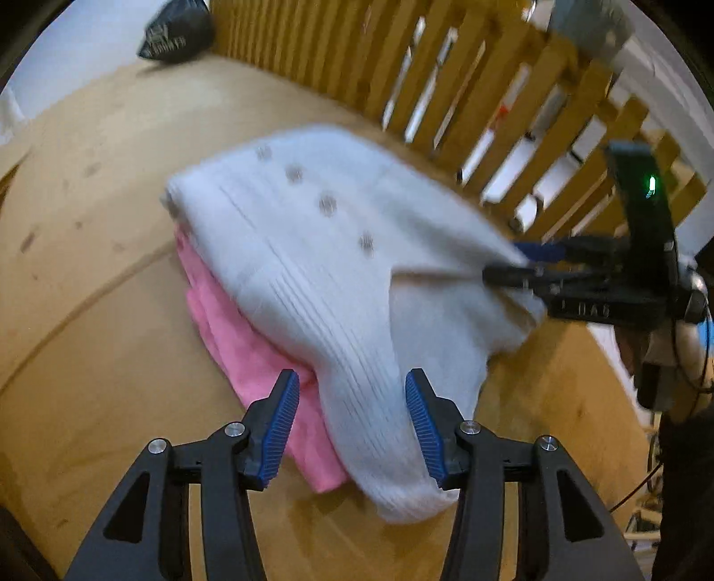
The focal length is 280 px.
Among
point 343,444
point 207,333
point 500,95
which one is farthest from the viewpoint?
point 500,95

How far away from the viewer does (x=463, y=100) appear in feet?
0.886

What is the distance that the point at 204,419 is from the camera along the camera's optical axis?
0.515 feet

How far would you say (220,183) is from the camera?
17.6cm

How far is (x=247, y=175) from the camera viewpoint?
0.606ft

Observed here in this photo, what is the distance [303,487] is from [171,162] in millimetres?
380

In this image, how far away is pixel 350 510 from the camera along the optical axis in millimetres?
150

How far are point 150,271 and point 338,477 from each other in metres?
0.222

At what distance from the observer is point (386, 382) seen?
133mm

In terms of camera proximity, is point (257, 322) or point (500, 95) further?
point (500, 95)

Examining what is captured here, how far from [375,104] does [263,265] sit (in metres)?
0.377

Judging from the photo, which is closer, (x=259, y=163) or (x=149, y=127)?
(x=259, y=163)

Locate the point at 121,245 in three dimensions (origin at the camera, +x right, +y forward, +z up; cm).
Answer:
(-23.2, 19.8, 5.5)

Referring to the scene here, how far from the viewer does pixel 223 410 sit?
0.538ft

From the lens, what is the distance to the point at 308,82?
42.7 cm

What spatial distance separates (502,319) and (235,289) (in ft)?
0.633

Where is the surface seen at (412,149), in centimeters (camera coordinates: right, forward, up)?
(9.0, 37.6, 23.3)

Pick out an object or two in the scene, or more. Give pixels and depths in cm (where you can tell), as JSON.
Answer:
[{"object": "wooden counter", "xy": [89, 313]}, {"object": "white knitted cardigan", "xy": [321, 268], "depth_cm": 15.7}, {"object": "folded pink garment", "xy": [250, 357], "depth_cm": 16.1}]
